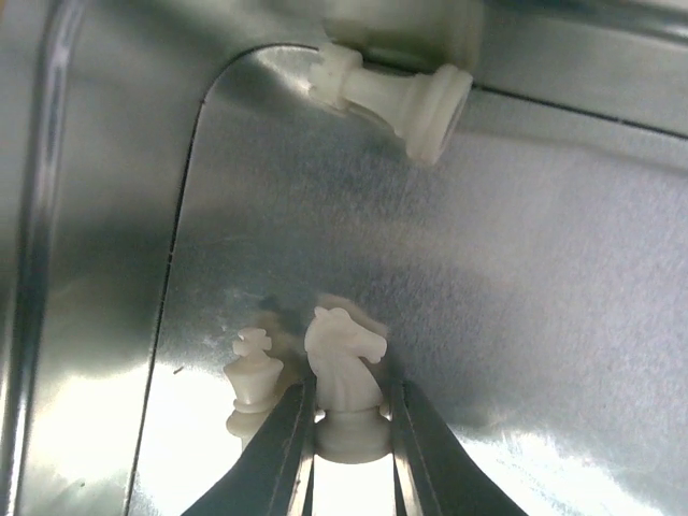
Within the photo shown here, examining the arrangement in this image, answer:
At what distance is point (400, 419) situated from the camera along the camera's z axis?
7.2cm

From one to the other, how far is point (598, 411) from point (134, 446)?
0.113 metres

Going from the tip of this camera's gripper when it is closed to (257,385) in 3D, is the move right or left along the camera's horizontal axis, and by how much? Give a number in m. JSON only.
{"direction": "left", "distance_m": 0.021}

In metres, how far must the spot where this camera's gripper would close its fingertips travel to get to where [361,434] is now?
0.012

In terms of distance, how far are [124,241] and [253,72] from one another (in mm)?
43

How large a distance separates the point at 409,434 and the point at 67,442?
6.0 centimetres

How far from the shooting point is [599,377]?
3.64 inches

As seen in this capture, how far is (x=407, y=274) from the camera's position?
9.3 cm

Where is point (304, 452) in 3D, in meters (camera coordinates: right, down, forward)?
(-0.005, 0.029, 0.063)

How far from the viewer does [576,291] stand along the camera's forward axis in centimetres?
9.0

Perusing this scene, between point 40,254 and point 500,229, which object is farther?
point 500,229

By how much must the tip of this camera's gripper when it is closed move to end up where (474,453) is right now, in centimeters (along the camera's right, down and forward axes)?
(2.9, 1.2, 0.3)

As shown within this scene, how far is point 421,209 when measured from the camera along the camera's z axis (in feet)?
0.297

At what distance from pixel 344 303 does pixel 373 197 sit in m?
0.025

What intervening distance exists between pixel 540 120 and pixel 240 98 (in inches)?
2.43

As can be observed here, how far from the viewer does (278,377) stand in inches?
3.88

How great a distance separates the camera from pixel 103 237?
6.9 cm

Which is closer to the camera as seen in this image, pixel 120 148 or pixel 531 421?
pixel 120 148

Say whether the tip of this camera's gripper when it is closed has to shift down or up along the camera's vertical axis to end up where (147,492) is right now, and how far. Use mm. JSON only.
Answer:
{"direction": "down", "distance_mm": 28}

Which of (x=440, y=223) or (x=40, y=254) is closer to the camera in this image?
(x=40, y=254)

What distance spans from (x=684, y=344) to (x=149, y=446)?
0.128 meters

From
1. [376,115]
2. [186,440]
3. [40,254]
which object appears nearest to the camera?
[40,254]

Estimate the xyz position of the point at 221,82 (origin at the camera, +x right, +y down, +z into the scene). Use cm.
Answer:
(-2.5, -3.8, 8.9)

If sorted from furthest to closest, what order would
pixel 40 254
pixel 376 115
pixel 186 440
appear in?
pixel 186 440, pixel 376 115, pixel 40 254

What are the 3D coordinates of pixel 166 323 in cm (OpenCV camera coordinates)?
(-4.2, 1.5, 10.1)

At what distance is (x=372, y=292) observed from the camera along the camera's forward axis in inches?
3.74

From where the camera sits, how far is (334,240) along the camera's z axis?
0.094 metres
